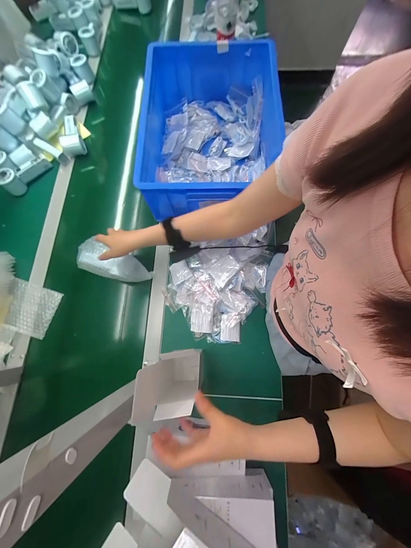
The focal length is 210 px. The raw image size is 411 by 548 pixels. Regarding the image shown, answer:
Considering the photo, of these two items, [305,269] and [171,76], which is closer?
[305,269]

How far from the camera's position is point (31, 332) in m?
0.538

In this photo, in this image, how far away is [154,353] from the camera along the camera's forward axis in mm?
520

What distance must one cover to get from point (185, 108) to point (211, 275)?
0.565 m

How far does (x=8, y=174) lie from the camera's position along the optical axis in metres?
0.595

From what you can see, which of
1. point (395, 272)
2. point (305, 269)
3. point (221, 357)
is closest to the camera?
point (395, 272)

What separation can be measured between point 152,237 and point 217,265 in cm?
17.0

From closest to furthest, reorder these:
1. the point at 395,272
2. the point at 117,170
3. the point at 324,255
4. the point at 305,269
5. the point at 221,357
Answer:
the point at 395,272
the point at 324,255
the point at 305,269
the point at 221,357
the point at 117,170

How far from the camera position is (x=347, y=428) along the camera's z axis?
0.948 feet

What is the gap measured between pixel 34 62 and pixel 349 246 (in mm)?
1016

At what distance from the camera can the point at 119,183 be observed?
3.588 feet

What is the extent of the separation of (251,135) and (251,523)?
87.0 centimetres

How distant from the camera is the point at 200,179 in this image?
60.7 cm

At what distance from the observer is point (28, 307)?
55.3 cm

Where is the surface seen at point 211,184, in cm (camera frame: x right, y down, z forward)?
(1.2, -19.6, 45.6)

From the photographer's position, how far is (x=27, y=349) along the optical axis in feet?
1.768

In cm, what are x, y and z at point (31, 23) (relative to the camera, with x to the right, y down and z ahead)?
(-64.1, -92.3, 76.4)

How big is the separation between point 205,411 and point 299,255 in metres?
0.239

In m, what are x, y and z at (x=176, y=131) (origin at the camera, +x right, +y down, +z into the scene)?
(-0.087, -0.436, 0.633)

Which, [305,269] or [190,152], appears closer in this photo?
[305,269]

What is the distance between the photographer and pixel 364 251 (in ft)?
0.567

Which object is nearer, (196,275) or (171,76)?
(196,275)

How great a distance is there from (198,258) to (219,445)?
384mm
